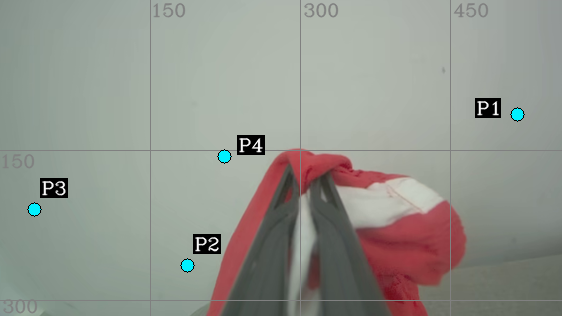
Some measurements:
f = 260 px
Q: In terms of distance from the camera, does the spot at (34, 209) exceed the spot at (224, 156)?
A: yep
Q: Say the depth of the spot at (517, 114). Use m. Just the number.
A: 0.347
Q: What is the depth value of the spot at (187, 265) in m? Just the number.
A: 0.519
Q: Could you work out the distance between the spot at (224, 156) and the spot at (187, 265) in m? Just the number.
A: 0.257
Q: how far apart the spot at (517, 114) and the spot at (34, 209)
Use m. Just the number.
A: 0.871
